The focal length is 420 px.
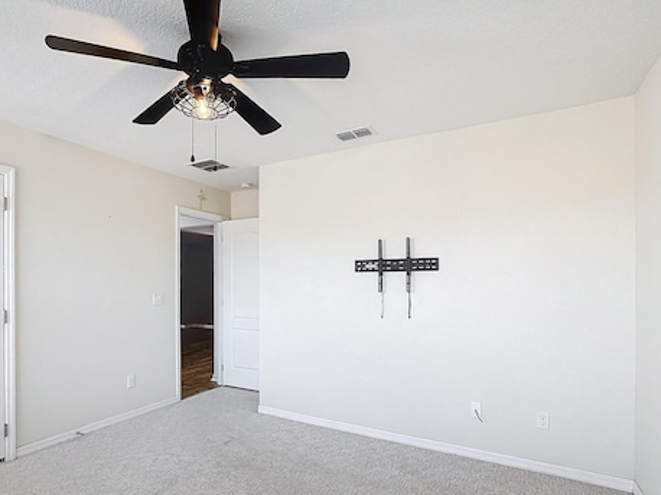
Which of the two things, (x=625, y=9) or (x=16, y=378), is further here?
(x=16, y=378)

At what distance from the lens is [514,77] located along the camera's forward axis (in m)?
2.64

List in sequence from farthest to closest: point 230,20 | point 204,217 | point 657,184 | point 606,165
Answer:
point 204,217 → point 606,165 → point 657,184 → point 230,20

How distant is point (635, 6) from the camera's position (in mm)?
2046

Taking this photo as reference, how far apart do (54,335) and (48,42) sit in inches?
97.1

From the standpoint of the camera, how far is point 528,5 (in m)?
2.00

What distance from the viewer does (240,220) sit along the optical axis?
5.06 m

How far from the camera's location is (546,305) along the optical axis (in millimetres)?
3046

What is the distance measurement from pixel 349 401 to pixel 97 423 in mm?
2220

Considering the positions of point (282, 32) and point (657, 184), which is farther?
point (657, 184)

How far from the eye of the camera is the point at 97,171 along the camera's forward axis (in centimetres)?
357

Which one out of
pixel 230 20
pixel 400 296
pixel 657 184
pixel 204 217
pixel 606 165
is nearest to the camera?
pixel 230 20

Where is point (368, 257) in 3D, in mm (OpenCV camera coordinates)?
(305, 95, 3649)

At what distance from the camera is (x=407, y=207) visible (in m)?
3.54

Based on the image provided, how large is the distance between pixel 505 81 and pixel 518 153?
673 mm

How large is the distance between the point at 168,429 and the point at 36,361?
3.98 feet

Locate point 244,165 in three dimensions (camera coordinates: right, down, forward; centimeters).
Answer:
(-86, -80, 416)

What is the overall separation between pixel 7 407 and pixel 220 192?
3192mm

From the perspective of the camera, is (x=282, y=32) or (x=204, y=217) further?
(x=204, y=217)

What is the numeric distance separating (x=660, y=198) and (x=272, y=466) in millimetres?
2784

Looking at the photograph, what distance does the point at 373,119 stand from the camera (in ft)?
10.3

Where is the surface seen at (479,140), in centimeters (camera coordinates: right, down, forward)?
(107, -77, 332)

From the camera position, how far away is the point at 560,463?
293cm
